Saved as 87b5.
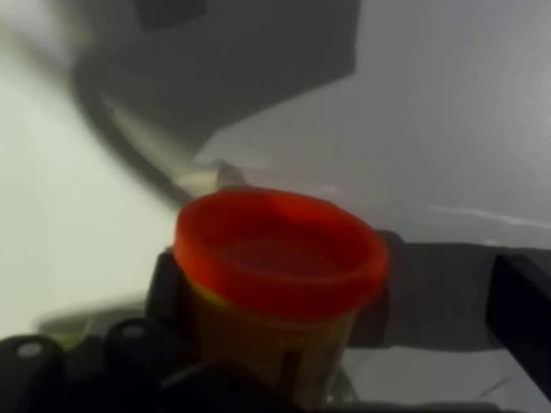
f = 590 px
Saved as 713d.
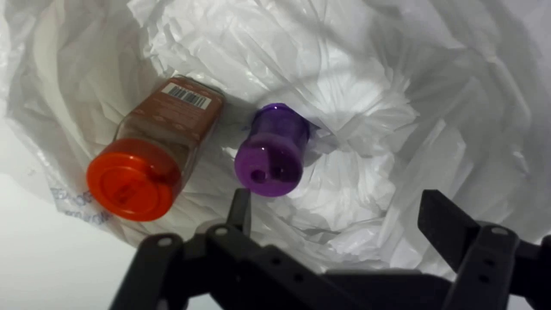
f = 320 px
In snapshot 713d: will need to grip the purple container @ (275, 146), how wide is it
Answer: 39 millimeters
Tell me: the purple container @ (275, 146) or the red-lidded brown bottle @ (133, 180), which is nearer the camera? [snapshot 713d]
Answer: the red-lidded brown bottle
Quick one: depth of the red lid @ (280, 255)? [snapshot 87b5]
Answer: 149 millimeters
